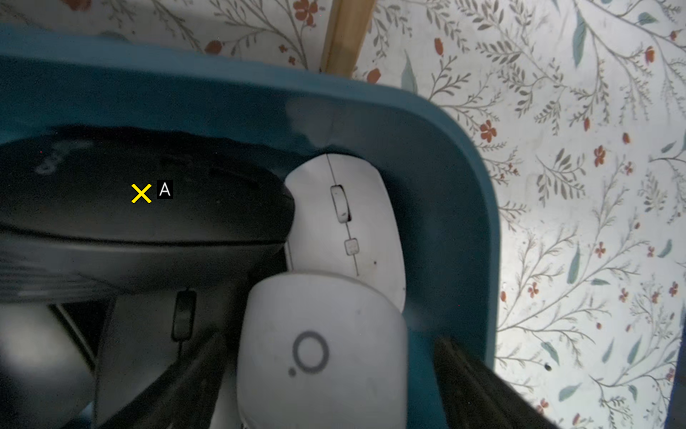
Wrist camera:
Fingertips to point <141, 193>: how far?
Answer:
3.2 inches
